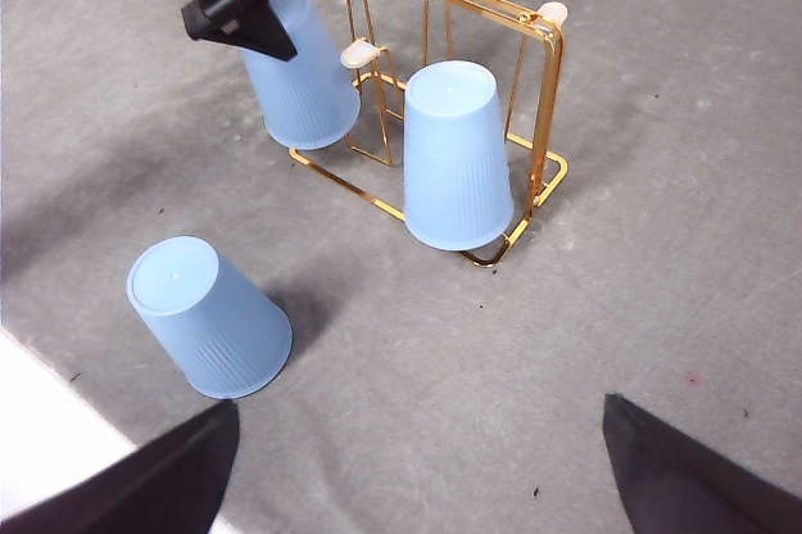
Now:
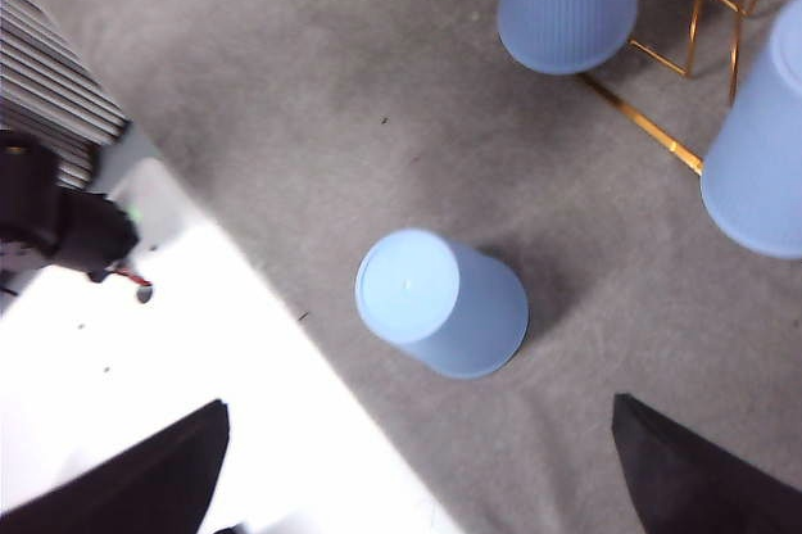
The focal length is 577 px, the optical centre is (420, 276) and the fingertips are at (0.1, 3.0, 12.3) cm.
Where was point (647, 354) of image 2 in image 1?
[385, 347]
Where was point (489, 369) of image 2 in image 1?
[261, 383]
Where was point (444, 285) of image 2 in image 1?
[206, 269]
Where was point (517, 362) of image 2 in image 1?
[285, 374]
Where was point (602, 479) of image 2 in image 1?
[361, 449]
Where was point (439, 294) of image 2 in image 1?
[202, 276]
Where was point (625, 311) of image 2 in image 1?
[366, 319]
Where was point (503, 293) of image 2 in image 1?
[267, 310]
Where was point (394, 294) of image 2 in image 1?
[162, 282]
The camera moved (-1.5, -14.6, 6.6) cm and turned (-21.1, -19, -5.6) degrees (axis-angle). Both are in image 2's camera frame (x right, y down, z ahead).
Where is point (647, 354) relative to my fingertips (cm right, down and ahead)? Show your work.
In image 1: (385, 347)
Lens distortion: small
With the camera's turn undone = (385, 347) rotated by (21.1, 19, 5.6) degrees = (588, 134)
Parallax in y = 134 − 354 = -220 px
Pixels from centre = 134 − 276 = -142 px
Depth = (focal length × move down − pixels from centre × move ahead) / parallax = (577 × (-14.6) − (-142) × 6.6) / (-220) = (-8424.2 − (-937.2)) / (-220) = -7487 / (-220) = 34.0 cm
Right of the camera = (x − centre x) × depth / focal length = (647 − 420) × 34.0 / 577 = 13.4 cm
Down from the camera = (y − centre y) × depth / focal length = (354 − 276) × 34.0 / 577 = 4.6 cm
Offset = (right, down, depth) − fingertips = (13.4, 4.6, 34.0) − (0.1, 3.0, 12.3) = (13.3, 1.6, 21.7) cm
Would the fingertips close on that exact spot? no
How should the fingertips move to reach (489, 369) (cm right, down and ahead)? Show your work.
In image 1: (261, 383)
Lens distortion: small
With the camera's turn undone = (261, 383) rotated by (21.1, 19, 5.6) degrees = (459, 160)
Parallax in y = 160 − 369 = -209 px
Pixels from centre = 160 − 276 = -116 px
Depth = (focal length × move down − pixels from centre × move ahead) / parallax = (577 × (-14.6) − (-116) × 6.6) / (-209) = (-8424.2 − (-765.6)) / (-209) = -7658.6 / (-209) = 36.6 cm
Right of the camera = (x − centre x) × depth / focal length = (489 − 420) × 36.6 / 577 = 4.4 cm
Down from the camera = (y − centre y) × depth / focal length = (369 − 276) × 36.6 / 577 = 5.9 cm
Offset = (right, down, depth) − fingertips = (4.4, 5.9, 36.6) − (0.1, 3.0, 12.3) = (4.3, 2.9, 24.3) cm
Would the fingertips close on that exact spot? no
